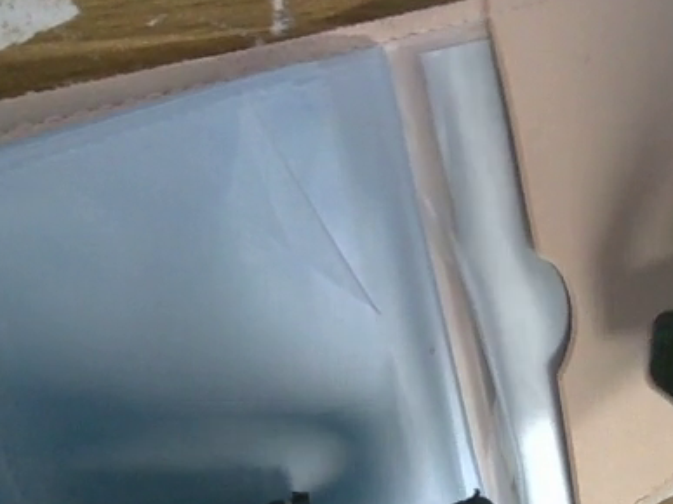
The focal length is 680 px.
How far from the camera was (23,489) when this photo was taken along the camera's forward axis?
79 millimetres

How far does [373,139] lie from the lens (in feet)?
0.32

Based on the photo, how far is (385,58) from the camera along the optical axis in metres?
0.10

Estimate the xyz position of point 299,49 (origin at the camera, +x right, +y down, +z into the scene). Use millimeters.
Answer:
(-5, -28, 97)

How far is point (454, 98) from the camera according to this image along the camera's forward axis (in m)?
0.10

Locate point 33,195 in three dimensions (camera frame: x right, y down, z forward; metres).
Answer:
(-0.033, -0.006, 0.077)

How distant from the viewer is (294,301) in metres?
0.09

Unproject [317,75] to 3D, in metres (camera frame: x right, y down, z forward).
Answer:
(-0.002, -0.023, 0.093)

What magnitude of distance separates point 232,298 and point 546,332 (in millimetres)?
59

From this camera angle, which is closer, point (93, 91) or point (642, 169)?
point (93, 91)

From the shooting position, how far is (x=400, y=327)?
103 millimetres

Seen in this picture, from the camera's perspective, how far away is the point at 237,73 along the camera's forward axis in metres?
0.09

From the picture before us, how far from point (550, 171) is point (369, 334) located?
1.68 inches

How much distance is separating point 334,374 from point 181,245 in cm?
2.9

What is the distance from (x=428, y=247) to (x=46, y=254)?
5.4 cm

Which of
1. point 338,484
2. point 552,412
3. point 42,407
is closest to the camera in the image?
point 42,407

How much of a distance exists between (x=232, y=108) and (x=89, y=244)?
0.02 meters

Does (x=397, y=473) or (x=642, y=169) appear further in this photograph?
(x=642, y=169)

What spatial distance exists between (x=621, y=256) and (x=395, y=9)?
0.06m

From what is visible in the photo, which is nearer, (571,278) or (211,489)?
(211,489)

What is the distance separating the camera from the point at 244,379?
3.59 inches

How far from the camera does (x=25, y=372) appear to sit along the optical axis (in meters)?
0.08

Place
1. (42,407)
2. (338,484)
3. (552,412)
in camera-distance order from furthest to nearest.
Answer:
(552,412) → (338,484) → (42,407)
